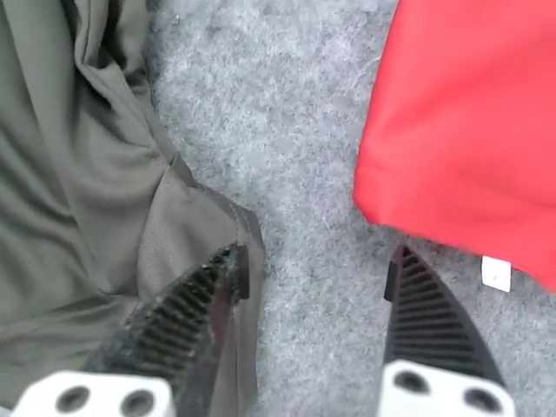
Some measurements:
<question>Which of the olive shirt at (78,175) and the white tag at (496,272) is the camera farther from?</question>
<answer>Looks like the white tag.</answer>
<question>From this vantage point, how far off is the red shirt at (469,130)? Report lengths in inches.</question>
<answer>About 7.4 in from the camera.</answer>
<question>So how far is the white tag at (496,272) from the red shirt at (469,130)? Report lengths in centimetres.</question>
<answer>About 7.1 cm, straight-line.</answer>
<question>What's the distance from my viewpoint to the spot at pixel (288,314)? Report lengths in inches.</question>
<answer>About 8.1 in.</answer>
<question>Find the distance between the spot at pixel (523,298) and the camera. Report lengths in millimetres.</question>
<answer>About 239 mm from the camera.</answer>
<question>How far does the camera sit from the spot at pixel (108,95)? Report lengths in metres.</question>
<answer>Around 0.158 m.</answer>
